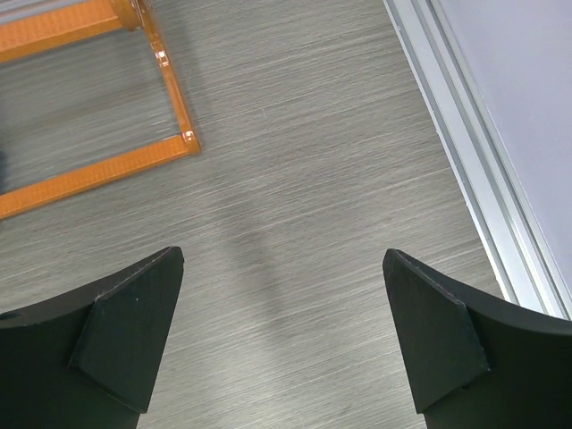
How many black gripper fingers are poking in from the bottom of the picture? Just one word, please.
Two
How far is the metal rail @ 474,170 in front of your fingers, counting only the gripper's forward direction, in centimeters? Say it as you would aloud.
Twenty centimetres
How far must I translate sideways so my jaws align with the metal rail @ 474,170, in centimeters? Say it as you would aloud.
Twenty-one centimetres to the right
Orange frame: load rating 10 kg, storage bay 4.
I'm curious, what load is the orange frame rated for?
10 kg
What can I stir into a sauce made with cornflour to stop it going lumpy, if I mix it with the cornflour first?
A little cold water
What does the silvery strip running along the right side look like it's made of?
Metal, perhaps aluminium
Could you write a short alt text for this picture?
A robot gripper hovers over a grey, streaky surface with part of an orange frame at the top left and a silvery edge on the right.
